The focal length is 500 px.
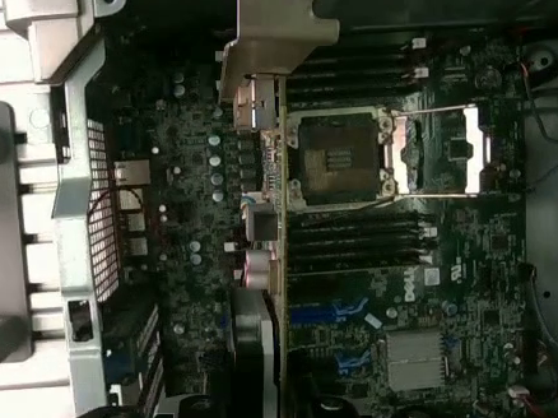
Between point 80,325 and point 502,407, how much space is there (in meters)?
0.343

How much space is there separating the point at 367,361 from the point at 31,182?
11.77 inches

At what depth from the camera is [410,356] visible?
394mm

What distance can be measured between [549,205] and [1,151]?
1.428 feet

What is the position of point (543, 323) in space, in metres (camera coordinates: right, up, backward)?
(0.212, -0.092, -0.417)

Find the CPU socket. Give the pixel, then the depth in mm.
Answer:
(336, 158), 379 mm

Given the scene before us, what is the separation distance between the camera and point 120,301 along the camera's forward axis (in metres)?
0.325

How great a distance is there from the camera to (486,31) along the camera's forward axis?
38.4cm

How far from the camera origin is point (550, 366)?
1.341 feet

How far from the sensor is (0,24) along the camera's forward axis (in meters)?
0.369

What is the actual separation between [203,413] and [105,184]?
246mm

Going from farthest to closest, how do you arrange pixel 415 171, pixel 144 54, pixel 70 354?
pixel 415 171 > pixel 144 54 > pixel 70 354

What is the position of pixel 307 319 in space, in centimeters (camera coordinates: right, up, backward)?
(2.2, -8.5, -38.7)

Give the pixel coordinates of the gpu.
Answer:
(279, 223)

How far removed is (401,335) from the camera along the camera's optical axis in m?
0.391

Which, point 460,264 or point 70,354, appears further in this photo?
point 460,264

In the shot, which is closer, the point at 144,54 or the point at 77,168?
the point at 77,168

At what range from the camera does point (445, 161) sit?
1.277 ft

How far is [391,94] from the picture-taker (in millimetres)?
379
